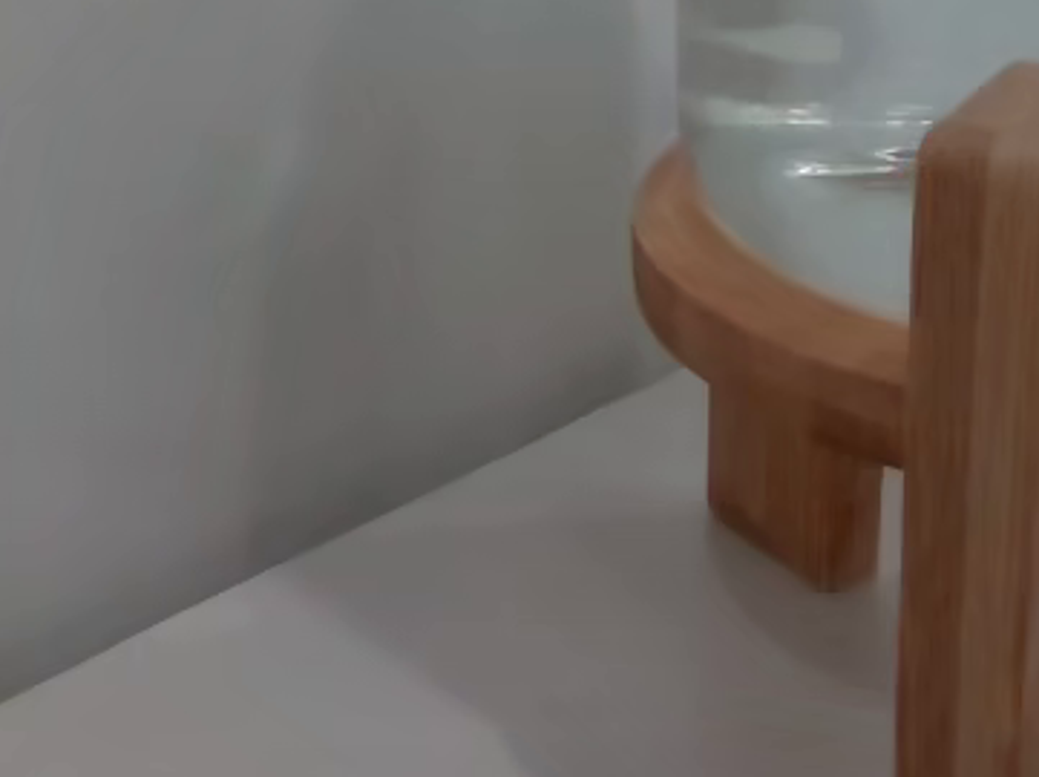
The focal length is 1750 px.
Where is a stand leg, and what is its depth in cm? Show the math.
Position in the image: (790, 493)
Endpoints: (713, 429), (876, 541)
Size in pixels = √((876 - 713)² + (541 - 429)²) = 198 px
True size ≈ 4.0 cm
Distance from the camera = focal length · true size / size in pixels = 1750 · 4.0 / 198 = 35.4 cm
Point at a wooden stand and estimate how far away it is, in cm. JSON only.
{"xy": [1031, 444], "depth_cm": 17.9}
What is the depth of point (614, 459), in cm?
40.2
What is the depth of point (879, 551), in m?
0.36
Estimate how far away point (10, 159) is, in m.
0.31
